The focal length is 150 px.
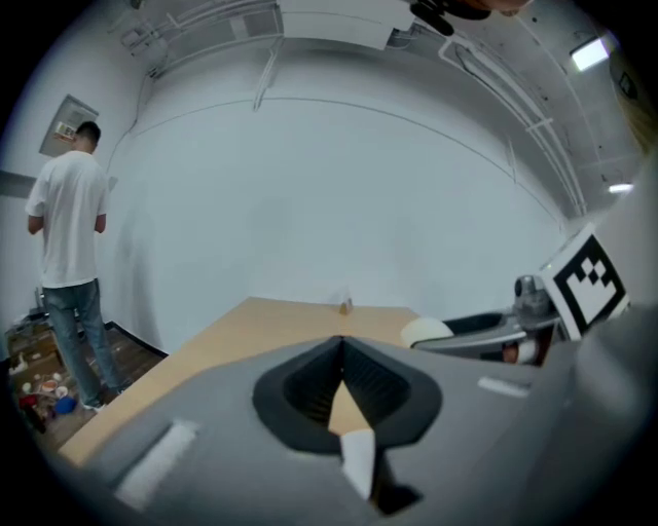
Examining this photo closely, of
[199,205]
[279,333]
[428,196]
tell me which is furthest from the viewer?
[428,196]

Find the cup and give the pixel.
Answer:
[427, 331]

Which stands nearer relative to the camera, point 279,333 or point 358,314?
point 279,333

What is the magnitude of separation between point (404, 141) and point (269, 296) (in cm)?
129.9

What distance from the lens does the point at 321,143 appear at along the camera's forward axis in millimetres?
776

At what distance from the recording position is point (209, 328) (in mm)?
433

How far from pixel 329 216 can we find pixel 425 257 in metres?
0.646

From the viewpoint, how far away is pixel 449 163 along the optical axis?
2.856 feet

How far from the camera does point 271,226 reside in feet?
2.593

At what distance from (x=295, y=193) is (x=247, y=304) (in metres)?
0.632

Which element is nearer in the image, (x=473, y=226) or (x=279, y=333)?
(x=279, y=333)

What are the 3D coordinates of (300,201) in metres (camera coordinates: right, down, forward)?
(-0.176, -0.328, 0.796)

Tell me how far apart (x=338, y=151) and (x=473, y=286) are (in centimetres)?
137.9

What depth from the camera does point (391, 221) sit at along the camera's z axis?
2.815ft

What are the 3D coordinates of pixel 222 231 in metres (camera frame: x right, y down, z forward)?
(-0.626, -0.175, 0.760)

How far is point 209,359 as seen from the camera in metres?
0.304

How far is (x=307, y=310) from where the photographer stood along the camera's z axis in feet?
2.460

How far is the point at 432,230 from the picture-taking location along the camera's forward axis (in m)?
0.892
